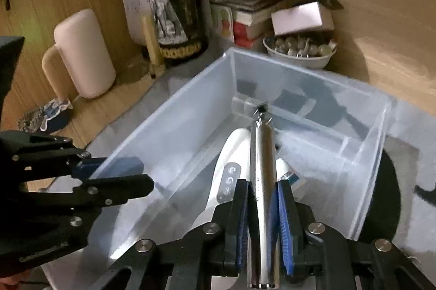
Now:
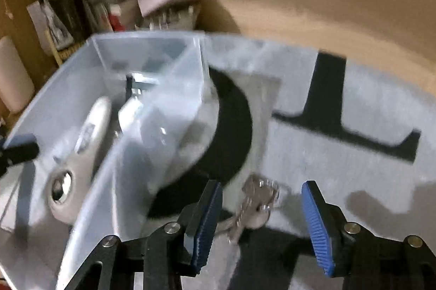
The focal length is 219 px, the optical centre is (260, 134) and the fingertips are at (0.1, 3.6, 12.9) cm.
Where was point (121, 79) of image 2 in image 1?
[248, 105]
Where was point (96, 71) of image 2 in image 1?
[224, 90]
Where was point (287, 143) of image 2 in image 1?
[424, 221]
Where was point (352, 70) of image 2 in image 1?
out of view
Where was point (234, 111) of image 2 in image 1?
[384, 180]
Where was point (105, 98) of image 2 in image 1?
[244, 132]
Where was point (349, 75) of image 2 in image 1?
out of view
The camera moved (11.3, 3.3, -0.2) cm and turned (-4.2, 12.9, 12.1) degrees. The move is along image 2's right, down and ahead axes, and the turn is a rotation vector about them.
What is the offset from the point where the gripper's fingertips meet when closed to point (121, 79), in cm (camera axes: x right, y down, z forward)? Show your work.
Match in image 1: (248, 105)
Lens distortion: too large to triangulate
Depth by eye ≈ 23.4 cm
Right of the camera ≈ -18.1 cm
Down from the camera ≈ -7.2 cm
Offset = (right, down, depth) - fingertips = (-18.1, -7.2, 23.4) - (0.1, 3.6, 12.9) = (-18.2, -10.8, 10.5) cm
Would the fingertips close on that exact spot? no
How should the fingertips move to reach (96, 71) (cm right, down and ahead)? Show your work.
Match in image 1: (224, 90)
Lens distortion: too large to triangulate
Depth by eye ≈ 21.1 cm
Right of the camera ≈ -21.0 cm
Down from the camera ≈ -8.1 cm
Offset = (right, down, depth) - fingertips = (-21.0, -8.1, 21.1) - (0.1, 3.6, 12.9) = (-21.1, -11.7, 8.2) cm
Would the fingertips close on that exact spot? no
